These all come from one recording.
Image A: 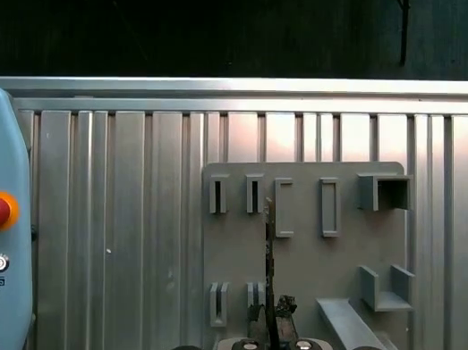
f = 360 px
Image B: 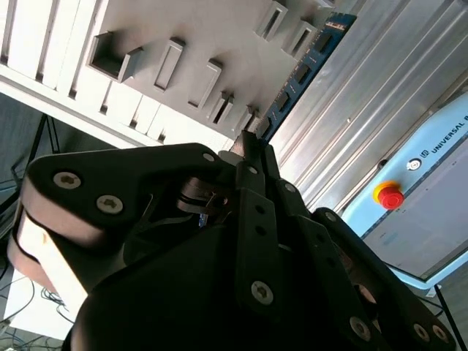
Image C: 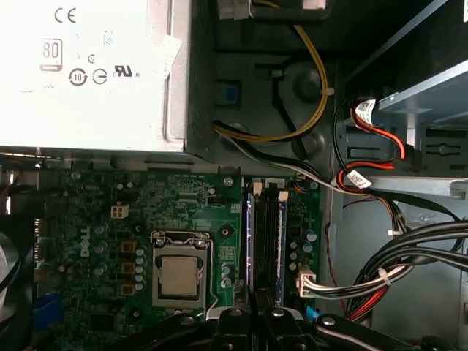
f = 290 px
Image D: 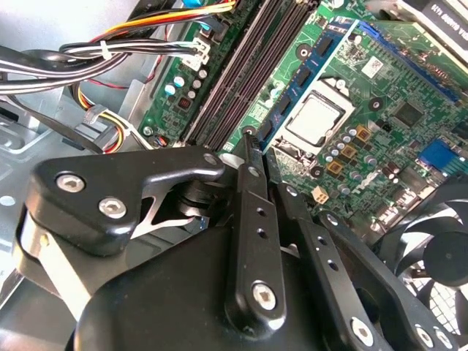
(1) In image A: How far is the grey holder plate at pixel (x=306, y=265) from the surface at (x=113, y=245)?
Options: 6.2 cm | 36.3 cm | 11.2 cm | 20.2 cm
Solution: 20.2 cm
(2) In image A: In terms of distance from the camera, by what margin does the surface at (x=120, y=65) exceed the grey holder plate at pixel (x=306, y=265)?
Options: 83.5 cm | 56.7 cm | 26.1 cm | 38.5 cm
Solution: 83.5 cm
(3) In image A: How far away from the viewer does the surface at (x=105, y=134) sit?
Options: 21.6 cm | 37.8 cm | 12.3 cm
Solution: 37.8 cm
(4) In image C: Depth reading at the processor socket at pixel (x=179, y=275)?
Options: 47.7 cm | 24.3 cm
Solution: 24.3 cm
